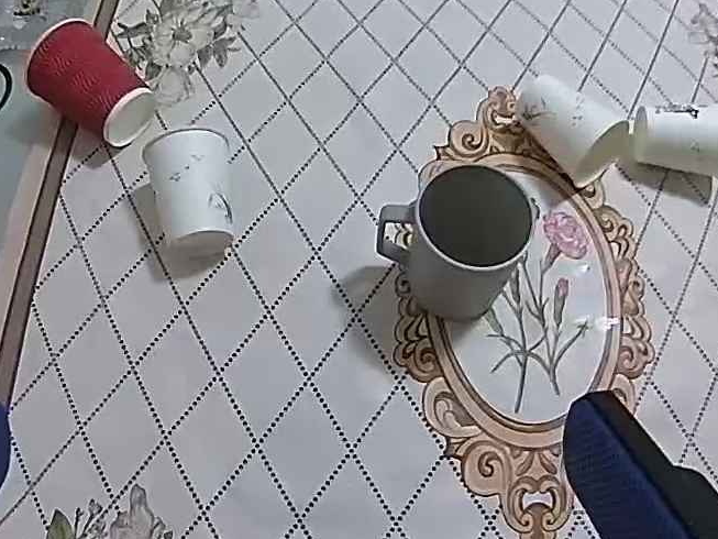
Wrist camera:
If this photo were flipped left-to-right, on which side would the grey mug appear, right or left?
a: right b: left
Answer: b
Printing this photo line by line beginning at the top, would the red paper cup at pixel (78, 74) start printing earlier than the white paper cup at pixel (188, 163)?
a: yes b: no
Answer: a
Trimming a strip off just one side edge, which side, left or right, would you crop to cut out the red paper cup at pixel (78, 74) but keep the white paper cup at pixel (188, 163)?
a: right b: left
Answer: b
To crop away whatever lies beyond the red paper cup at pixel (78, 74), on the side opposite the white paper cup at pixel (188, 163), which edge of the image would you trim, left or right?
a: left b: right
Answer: a
